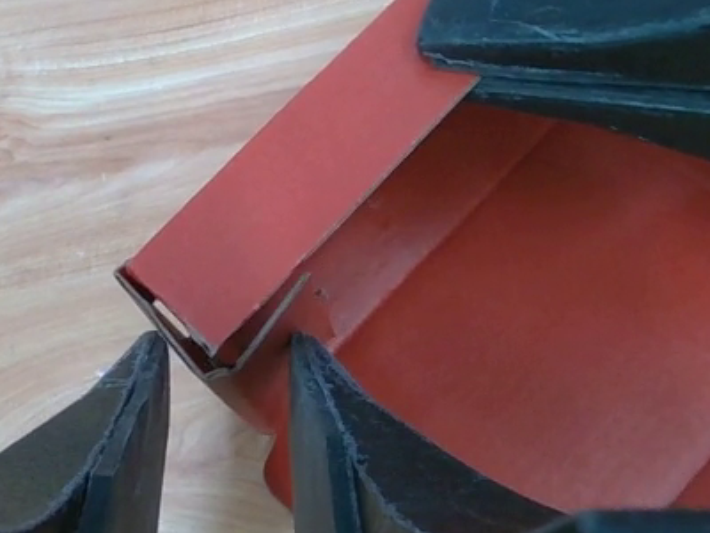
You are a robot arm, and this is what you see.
Prompt: Let me know the depth of the box located at (602, 342). Measure in mm. Answer in JSON.
Response: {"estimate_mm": 198}

Prompt: At what distance from the camera does point (684, 469) appear? Measure in mm. Answer in JSON.
Response: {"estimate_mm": 190}

Prompt: how far is it point (171, 331) to point (103, 509)
Measure in mm. Answer in JSON.
Response: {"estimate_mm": 65}

